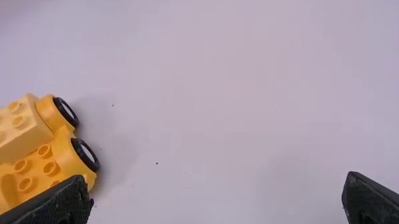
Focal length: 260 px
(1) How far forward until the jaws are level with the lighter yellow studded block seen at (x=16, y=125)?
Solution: Depth-wise, along the approach, the lighter yellow studded block seen at (x=16, y=125) lies in front of the fingers by 7.1 centimetres.
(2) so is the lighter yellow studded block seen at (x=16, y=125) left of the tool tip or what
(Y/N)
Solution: Y
